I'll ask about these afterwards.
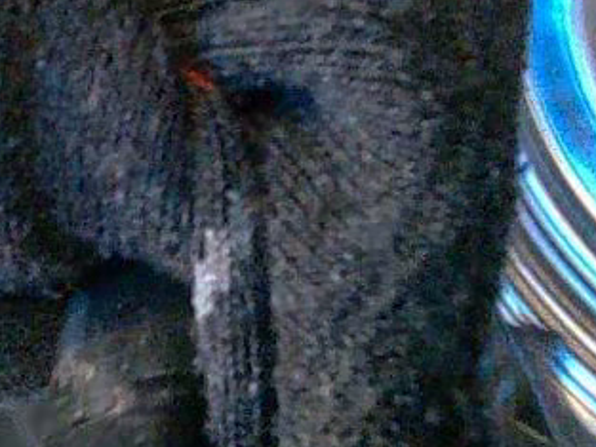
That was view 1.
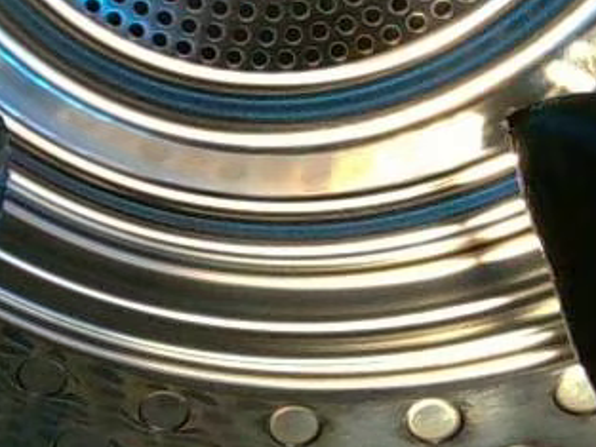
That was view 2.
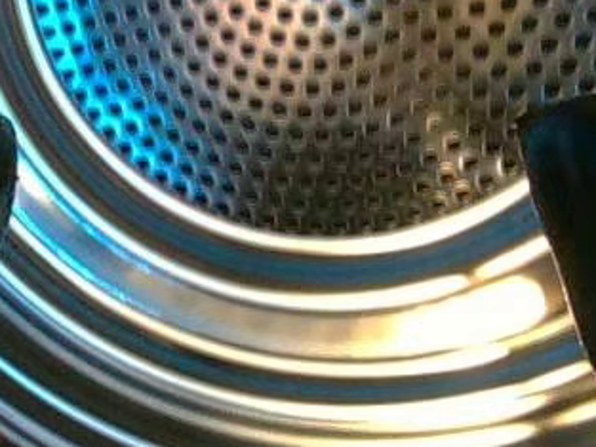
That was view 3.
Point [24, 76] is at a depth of 17 inches.
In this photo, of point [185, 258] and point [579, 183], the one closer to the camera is point [579, 183].
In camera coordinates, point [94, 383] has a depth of 17 inches.
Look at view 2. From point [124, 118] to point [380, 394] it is 7 inches.
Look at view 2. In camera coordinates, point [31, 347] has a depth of 13 inches.
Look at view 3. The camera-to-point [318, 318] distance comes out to 17 inches.
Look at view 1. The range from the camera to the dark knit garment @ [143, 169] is 2 inches.
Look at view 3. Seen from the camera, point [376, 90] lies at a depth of 17 inches.
